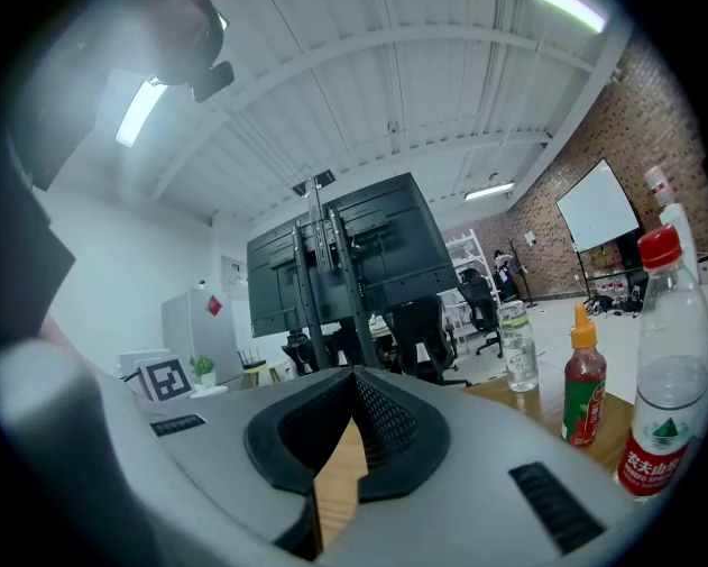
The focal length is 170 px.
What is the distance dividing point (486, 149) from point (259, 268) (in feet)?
12.913

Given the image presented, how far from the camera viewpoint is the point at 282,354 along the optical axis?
256.5 centimetres

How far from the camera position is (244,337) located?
6.742 ft

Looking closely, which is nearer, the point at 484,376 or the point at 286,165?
the point at 484,376

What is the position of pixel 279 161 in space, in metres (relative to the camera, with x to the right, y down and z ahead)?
(-0.955, -1.576, 1.824)

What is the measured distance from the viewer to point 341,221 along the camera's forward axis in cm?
81.4

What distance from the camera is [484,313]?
1.945m

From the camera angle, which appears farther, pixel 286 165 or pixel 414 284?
pixel 286 165

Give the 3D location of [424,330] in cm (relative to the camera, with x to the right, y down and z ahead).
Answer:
(63.2, 42.3, 143.5)

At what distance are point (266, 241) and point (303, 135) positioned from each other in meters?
1.500

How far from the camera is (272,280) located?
1035mm

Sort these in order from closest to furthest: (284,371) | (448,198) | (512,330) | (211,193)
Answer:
(512,330)
(211,193)
(284,371)
(448,198)

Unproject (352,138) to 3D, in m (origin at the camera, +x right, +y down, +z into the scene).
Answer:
(-0.017, -1.826, 1.773)

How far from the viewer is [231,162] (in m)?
1.567

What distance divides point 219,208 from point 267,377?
103.46 inches

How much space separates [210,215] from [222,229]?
0.423 m

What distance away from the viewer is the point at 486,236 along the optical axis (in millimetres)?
3947

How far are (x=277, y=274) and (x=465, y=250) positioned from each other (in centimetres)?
417.4

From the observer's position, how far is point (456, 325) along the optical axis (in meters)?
2.958

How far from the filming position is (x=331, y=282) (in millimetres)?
860

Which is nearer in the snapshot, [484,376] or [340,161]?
[484,376]

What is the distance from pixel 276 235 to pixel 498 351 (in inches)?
117.48

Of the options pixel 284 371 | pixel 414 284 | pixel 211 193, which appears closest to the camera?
pixel 414 284
